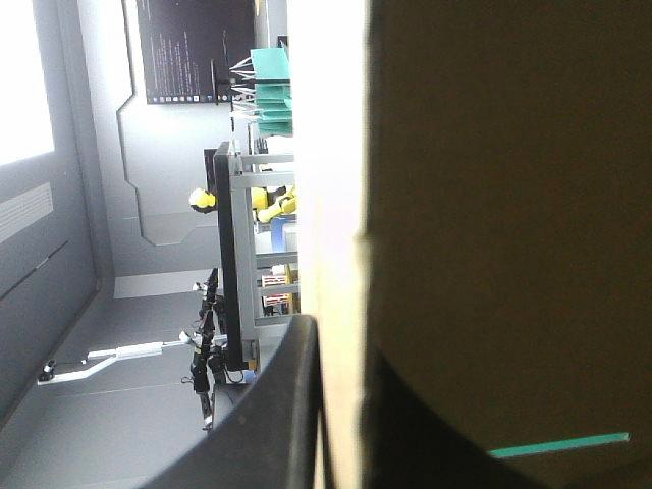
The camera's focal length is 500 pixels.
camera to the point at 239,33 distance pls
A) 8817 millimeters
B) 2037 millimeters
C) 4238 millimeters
C
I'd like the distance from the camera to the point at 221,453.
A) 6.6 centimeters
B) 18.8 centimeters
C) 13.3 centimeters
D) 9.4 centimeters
A
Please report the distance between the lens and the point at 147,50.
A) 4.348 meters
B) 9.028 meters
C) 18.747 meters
A
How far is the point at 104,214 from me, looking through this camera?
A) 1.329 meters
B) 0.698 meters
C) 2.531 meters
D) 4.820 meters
D
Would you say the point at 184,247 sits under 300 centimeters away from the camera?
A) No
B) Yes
A
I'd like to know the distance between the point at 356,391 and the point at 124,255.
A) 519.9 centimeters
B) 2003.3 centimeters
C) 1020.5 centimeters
A
